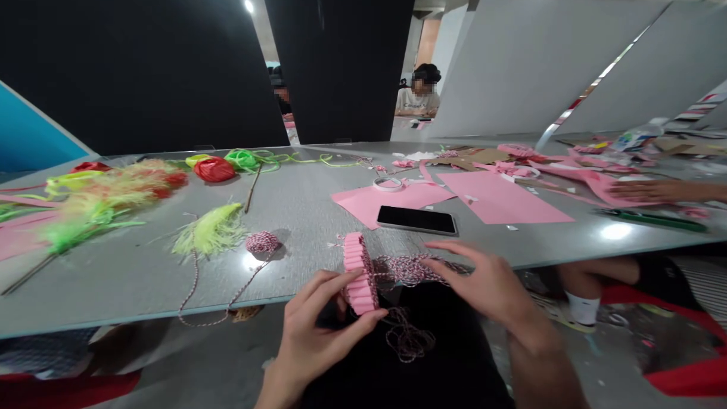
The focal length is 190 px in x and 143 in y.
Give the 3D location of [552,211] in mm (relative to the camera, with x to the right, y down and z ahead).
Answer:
(485, 24, 511)

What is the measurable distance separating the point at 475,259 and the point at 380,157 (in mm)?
678

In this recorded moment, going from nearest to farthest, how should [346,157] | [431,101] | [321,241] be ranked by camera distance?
[321,241] < [346,157] < [431,101]

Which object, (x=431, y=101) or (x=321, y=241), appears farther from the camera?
(x=431, y=101)

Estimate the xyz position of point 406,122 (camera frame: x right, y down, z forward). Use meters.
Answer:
(0.346, -0.887, 1.527)

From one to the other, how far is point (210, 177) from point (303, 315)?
2.063 feet

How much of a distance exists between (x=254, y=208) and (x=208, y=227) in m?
0.114

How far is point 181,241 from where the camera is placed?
0.370 metres

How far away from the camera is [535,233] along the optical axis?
43.4 centimetres

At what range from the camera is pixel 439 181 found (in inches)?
24.75

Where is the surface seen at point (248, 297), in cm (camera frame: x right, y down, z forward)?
(-17.6, 18.8, 28.3)

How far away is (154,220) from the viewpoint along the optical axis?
0.446 meters

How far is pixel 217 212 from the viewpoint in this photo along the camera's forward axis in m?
0.426

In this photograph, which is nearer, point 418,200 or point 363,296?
point 363,296

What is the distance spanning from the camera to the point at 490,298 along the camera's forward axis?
21.3 centimetres

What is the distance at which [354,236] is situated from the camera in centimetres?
28.8

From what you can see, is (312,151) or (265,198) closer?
(265,198)

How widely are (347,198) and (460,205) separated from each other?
300 mm

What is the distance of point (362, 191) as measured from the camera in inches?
21.70

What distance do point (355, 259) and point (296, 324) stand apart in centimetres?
10.1

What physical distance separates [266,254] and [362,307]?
226 millimetres

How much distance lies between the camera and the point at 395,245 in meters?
0.380

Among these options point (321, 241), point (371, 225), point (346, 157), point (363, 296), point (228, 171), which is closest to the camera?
point (363, 296)
